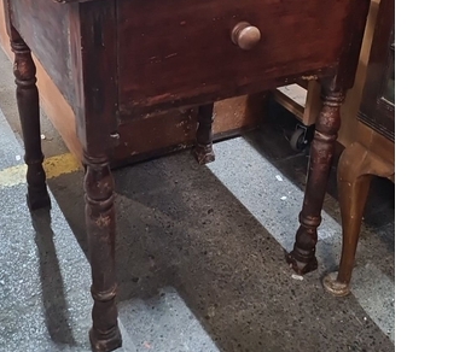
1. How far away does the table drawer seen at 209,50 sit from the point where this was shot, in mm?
About 1567 mm from the camera.
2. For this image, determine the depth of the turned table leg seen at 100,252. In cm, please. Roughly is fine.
169 cm from the camera.
